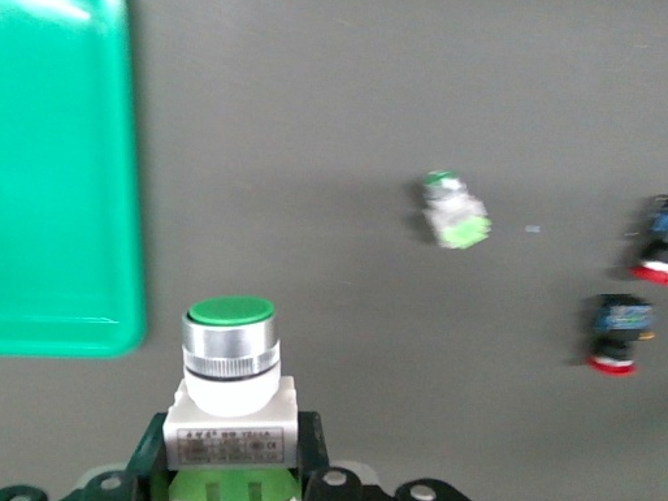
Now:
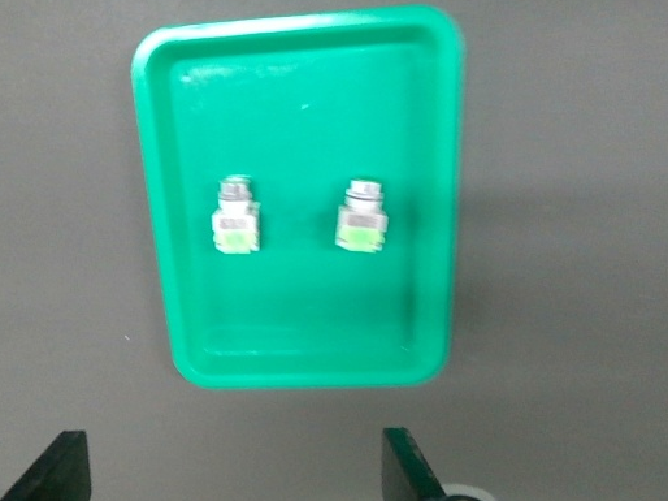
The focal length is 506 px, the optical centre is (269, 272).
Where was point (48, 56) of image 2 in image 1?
out of view
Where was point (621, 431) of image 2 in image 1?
[333, 412]
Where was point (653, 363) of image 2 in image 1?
[357, 348]
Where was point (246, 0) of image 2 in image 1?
out of view
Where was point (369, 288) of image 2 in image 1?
[70, 256]
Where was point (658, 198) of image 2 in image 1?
[350, 185]
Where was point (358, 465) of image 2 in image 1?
[80, 438]
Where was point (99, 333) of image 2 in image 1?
out of view
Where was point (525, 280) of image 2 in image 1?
[229, 258]
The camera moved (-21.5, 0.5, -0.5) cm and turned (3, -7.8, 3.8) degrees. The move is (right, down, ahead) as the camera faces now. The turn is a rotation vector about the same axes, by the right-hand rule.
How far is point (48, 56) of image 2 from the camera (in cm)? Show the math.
In image 1: out of view, so can't triangulate
Depth ≈ 43.9 cm
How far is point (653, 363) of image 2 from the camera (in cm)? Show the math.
In image 1: (357, 348)
Lens distortion: small
Corrected for the turn = (357, 348) rotated by (-3, 7.8, -3.8) degrees = (437, 370)
Shift in x = 437 - 653 = -216 px
Pixels from centre = 437 - 269 = 168 px
Depth = (focal length × move right - pixels from centre × move ahead) / shift = (506 × (-21.5) - 168 × (-0.5)) / (-216) = (-10879 - (-84)) / (-216) = -10795 / (-216) = 50.0 cm
